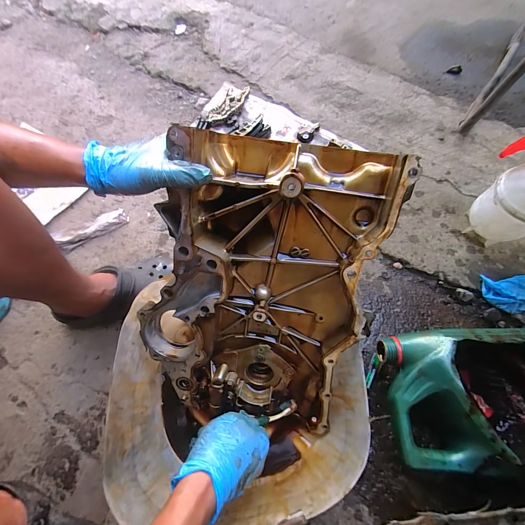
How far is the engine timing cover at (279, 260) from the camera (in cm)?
36.3
